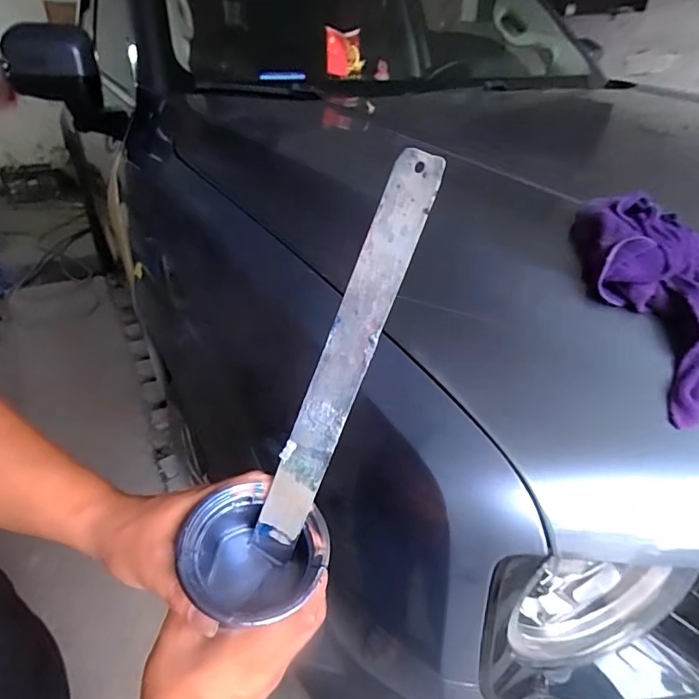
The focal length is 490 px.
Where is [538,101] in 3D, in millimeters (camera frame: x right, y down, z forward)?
(537, -703, 1391)

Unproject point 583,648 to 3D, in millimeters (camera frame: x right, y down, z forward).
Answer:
(237, 303, 497)

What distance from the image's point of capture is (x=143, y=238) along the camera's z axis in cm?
116.3

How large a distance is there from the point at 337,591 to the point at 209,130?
793 millimetres

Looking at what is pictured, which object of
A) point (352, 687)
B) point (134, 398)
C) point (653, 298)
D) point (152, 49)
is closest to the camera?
point (653, 298)

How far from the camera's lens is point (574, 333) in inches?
17.15

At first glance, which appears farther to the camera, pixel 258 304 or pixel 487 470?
pixel 258 304

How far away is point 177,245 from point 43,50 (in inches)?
23.18

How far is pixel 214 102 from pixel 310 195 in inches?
21.12

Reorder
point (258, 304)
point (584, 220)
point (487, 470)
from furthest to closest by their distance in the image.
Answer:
point (258, 304) > point (584, 220) > point (487, 470)

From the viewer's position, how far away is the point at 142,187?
1.080 meters

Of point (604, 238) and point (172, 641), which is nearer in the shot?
point (172, 641)

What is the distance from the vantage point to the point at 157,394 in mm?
2226

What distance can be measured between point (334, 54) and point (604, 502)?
1301 millimetres

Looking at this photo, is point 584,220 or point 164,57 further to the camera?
point 164,57

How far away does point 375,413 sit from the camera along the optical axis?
441 mm

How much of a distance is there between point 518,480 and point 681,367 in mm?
167

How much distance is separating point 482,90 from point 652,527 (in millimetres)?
1271

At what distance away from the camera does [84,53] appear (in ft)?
3.858

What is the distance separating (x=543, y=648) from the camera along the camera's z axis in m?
0.490

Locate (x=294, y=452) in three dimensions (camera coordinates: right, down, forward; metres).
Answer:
(-0.037, 0.070, 0.334)

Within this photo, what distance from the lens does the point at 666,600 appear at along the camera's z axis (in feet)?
1.605

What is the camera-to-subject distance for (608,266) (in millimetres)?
425
